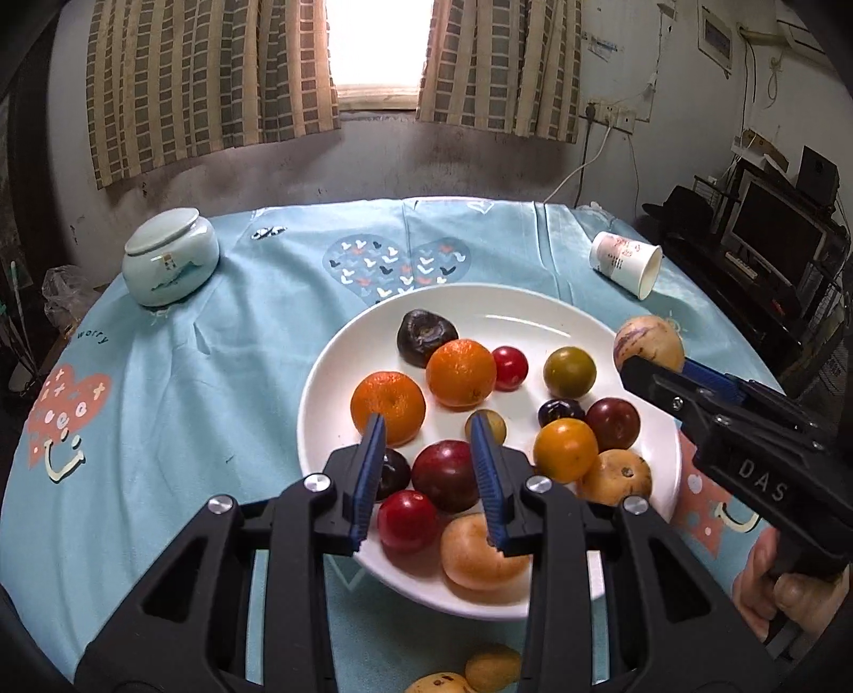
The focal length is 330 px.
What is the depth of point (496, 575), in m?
0.115
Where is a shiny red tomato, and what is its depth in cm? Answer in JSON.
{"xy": [407, 520], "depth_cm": 13.4}
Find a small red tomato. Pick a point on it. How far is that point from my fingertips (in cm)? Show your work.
Where the fingertips would meet: pixel (425, 423), depth ~ 13.1 cm
Small red tomato: pixel (508, 367), depth ~ 22.2 cm
Forward = object depth - fingertip depth = 22.2 - 13.1 = 9.1 cm
Right of the fingertips ~ 5.8 cm
Down from the fingertips ~ -1.4 cm
Distance = sqrt(forward**2 + right**2 + down**2) = sqrt(9.1**2 + 5.8**2 + (-1.4)**2) = 10.9 cm
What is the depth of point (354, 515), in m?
0.069
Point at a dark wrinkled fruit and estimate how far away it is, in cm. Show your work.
Pixel: (426, 338)
Opposite edges: (399, 354), (441, 316)
Size in pixels = sqrt((441 - 399)**2 + (354 - 316)**2) = 57 px
Actual size ~ 4.3 cm
Depth = focal length * actual size / size in pixels = 330 * 4.3 / 57 = 24.9 cm
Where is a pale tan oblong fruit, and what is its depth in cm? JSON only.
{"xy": [480, 555], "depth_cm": 12.1}
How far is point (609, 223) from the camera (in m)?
0.493
